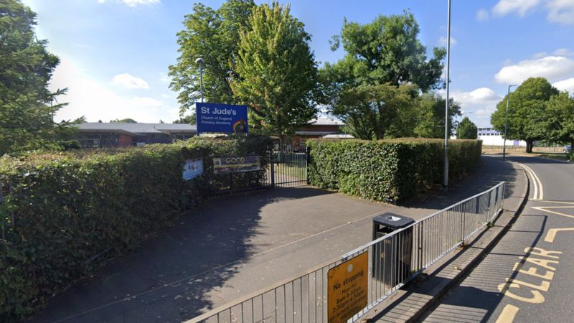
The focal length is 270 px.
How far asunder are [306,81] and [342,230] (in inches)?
636

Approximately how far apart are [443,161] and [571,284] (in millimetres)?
9149

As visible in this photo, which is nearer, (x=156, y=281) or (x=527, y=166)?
(x=156, y=281)

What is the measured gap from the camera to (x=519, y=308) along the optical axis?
3768 millimetres

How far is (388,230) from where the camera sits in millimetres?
4387

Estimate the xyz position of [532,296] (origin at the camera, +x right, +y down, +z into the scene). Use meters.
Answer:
(3.65, 2.01, 4.05)

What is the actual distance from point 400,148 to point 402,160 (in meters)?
0.42

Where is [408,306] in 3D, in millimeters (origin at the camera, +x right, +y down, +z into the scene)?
(1639, 1958, 3676)

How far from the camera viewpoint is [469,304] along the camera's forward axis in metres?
3.86

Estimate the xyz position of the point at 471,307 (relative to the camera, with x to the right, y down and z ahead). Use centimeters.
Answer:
(256, 203, 379)

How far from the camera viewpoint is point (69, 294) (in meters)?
4.07

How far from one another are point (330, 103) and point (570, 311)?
68.2 ft

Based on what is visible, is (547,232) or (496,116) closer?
(547,232)

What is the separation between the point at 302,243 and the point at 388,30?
26.9 metres

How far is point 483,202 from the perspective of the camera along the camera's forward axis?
6.93 meters

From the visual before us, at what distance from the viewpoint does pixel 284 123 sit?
843 inches

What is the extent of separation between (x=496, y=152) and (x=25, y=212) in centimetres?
6720

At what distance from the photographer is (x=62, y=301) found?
3.91 meters

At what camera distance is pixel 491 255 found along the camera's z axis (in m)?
5.57

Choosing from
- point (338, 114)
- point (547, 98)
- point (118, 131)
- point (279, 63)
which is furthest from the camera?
point (547, 98)

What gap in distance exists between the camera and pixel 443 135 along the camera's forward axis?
40469 mm

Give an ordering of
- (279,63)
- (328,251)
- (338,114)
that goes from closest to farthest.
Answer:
(328,251) → (279,63) → (338,114)

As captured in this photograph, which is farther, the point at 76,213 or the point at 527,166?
the point at 527,166
